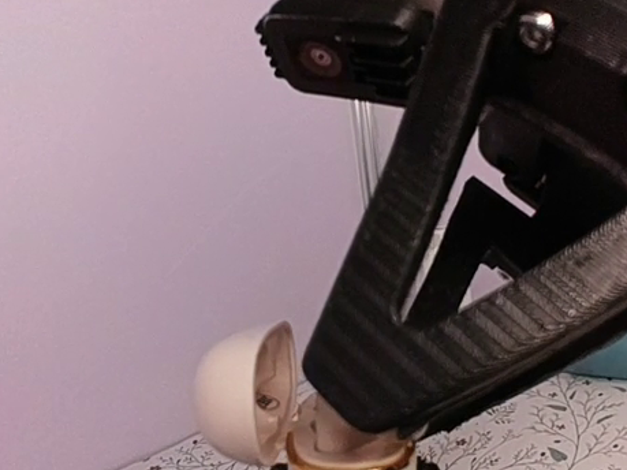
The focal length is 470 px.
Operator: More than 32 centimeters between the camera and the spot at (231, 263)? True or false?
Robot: True
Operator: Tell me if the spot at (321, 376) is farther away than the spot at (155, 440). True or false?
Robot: False
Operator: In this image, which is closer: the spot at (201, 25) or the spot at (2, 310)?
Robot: The spot at (2, 310)
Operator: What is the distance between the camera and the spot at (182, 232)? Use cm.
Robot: Around 63.0 centimeters
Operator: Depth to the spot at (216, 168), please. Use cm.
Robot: Around 67.0 centimeters
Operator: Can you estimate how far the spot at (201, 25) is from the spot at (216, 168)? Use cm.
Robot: Around 22.2 centimeters
